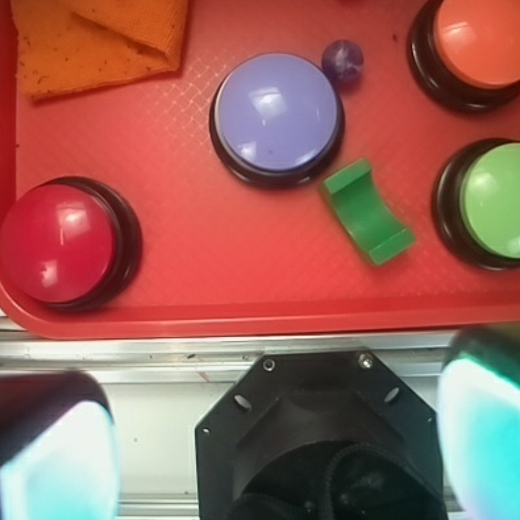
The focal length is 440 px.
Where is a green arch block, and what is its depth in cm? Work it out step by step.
Location: (367, 212)
Edges: (339, 170), (394, 257)
Size in pixels = √((394 - 339)² + (257 - 170)²) = 103 px
Physical size ≈ 6.2 cm
Depth = focal length × physical size / size in pixels = 440 × 6.2 / 103 = 26.5 cm
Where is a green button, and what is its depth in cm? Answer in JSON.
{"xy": [514, 199], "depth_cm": 25.7}
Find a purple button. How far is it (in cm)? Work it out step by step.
Location: (277, 115)
Edges: (276, 53), (276, 183)
Size in pixels = 183 - 53 = 130 px
Physical size ≈ 7.9 cm
Depth = focal length × physical size / size in pixels = 440 × 7.9 / 130 = 26.7 cm
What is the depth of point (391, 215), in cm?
27.8
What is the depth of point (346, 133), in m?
0.29
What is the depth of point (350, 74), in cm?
27.5
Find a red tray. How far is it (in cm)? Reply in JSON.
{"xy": [263, 303], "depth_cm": 28.5}
